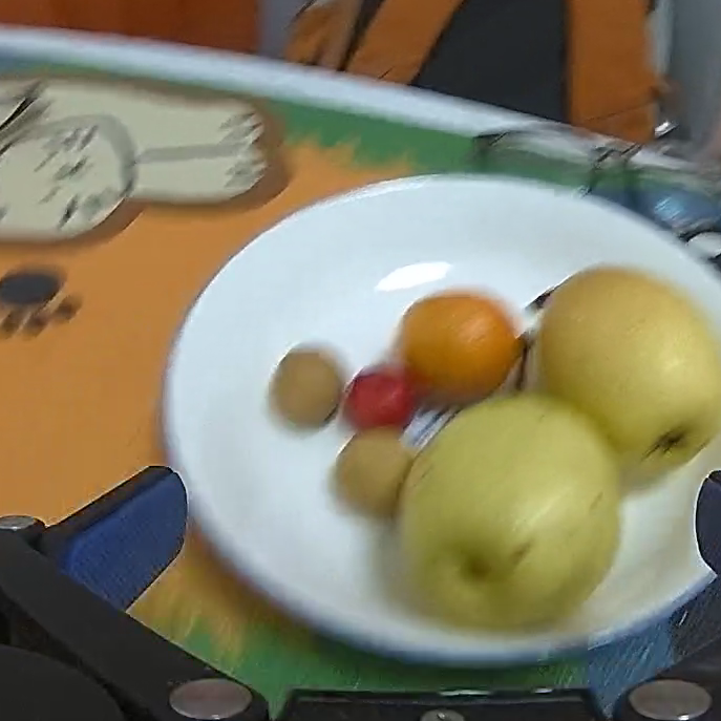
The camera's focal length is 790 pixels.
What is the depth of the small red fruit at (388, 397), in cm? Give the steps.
Actual size ~ 2.4 cm
Edges: (345, 400), (416, 396)
Apparent size = sqrt((416 - 345)**2 + (400 - 396)**2) = 71 px
Distance = focal length * actual size / apparent size = 790 * 2.4 / 71 = 26.7 cm
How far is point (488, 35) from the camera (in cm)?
64.1
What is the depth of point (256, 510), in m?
0.23
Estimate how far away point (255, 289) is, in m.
0.28
